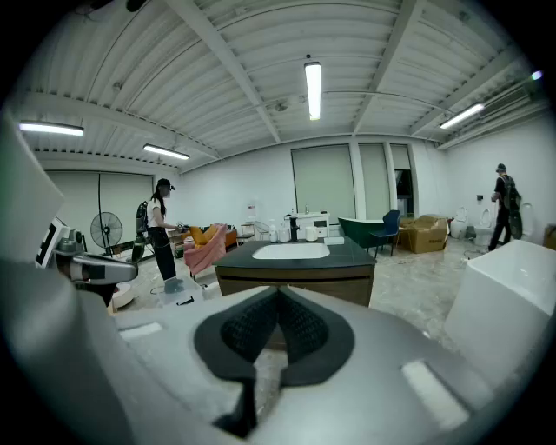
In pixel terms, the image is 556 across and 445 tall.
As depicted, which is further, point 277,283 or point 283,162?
point 283,162

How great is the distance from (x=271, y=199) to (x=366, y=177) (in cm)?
262.6

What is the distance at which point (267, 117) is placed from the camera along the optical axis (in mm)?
2070

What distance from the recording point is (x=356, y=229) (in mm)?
2491

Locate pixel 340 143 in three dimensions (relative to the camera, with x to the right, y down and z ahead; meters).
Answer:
(1.670, -2.100, 3.037)

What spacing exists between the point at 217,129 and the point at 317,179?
271.8cm

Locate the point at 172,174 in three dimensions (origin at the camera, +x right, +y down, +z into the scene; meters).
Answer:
(-3.800, -1.699, 3.779)

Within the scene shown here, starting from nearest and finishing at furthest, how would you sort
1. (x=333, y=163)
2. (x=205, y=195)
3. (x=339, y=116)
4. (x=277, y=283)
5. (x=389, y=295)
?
(x=277, y=283)
(x=389, y=295)
(x=339, y=116)
(x=333, y=163)
(x=205, y=195)

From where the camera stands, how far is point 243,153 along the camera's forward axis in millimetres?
3561

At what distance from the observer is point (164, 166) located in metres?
3.400

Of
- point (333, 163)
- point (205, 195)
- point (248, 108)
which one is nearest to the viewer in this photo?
point (248, 108)

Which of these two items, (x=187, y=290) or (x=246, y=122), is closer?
(x=187, y=290)

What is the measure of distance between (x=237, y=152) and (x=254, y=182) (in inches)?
39.07

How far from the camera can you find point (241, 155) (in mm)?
3579

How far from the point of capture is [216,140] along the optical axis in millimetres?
2833

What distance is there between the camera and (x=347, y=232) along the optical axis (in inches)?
108.41

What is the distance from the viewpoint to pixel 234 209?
3.776 m

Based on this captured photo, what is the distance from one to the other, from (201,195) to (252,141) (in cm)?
241.1

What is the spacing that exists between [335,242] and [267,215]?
9.535ft

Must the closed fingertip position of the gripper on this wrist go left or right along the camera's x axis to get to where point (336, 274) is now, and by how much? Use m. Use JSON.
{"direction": "right", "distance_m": 0.251}

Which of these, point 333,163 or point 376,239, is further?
point 333,163

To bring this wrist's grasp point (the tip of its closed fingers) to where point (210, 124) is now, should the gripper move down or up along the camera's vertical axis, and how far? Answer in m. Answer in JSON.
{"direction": "up", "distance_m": 2.055}

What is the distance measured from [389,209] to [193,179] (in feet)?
20.501

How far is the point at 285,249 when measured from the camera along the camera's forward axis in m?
0.806

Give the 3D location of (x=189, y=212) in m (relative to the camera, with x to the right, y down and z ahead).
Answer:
(-3.220, -0.337, 4.211)

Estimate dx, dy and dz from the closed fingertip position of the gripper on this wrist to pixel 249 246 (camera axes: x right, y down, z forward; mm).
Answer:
(-206, 127, 829)

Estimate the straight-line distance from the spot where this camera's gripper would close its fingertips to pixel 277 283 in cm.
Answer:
52.2
